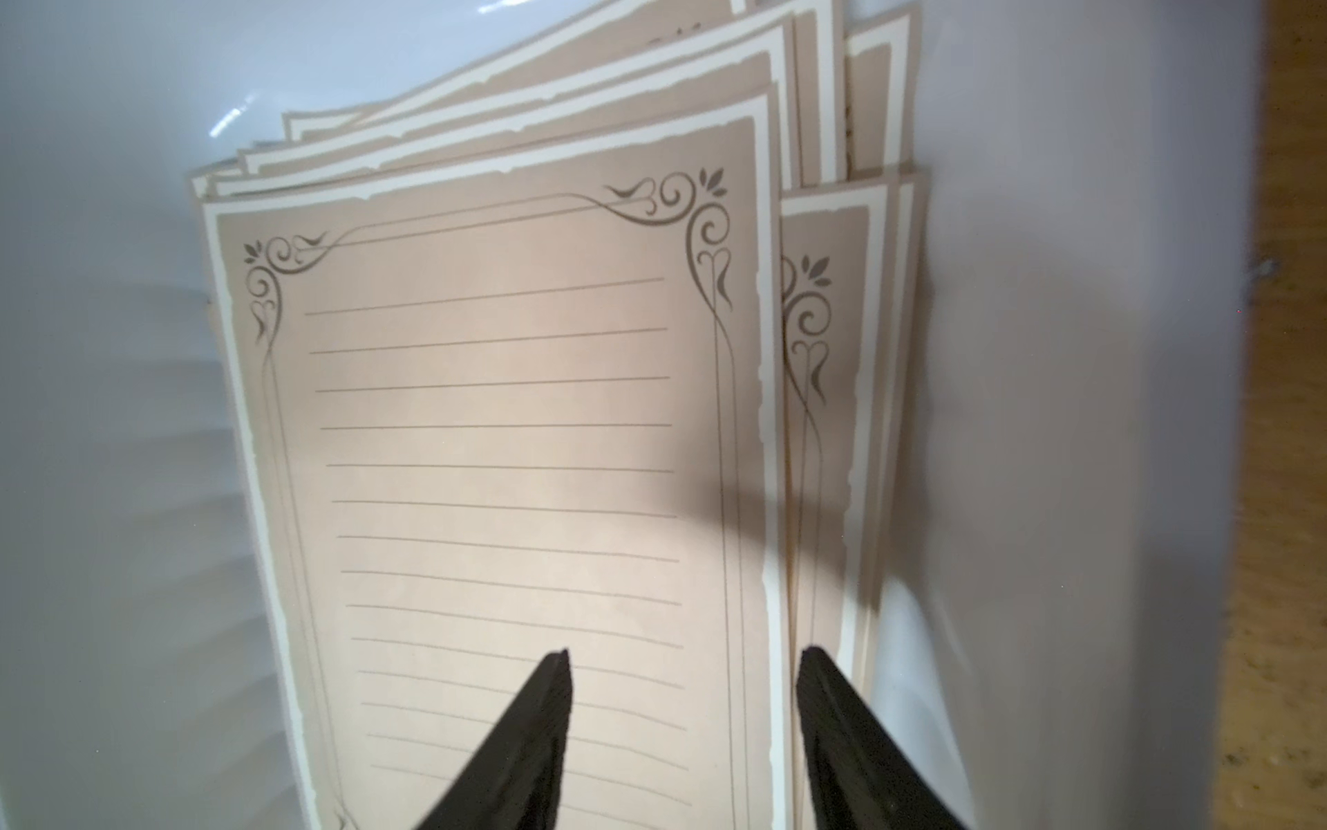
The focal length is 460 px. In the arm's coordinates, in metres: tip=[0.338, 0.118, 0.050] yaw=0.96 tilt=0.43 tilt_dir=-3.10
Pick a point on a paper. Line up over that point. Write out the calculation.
Paper: pixel (504, 350)
Going straight down, the gripper lands at: (707, 596)
Error right in the picture ≈ -0.060 m
Error up in the picture ≈ 0.061 m
Picture right, in the arm's axes = (cos(yaw), sin(yaw)) = (cos(0.96), sin(0.96)) = (0.574, 0.819)
Picture up, in the arm's axes = (-sin(yaw), cos(yaw)) = (-0.819, 0.574)
Move = error right × picture right + error up × picture up = -0.060 × (0.574, 0.819) + 0.061 × (-0.819, 0.574) = (-0.084, -0.014) m
Target = tip + move = (0.338, 0.118) + (-0.084, -0.014) = (0.254, 0.104) m
Length of the move = √((-0.084)² + (-0.014)²) = 0.085 m
Already lined up (within 0.02 m)? 0.085 ≥ 0.02, so no
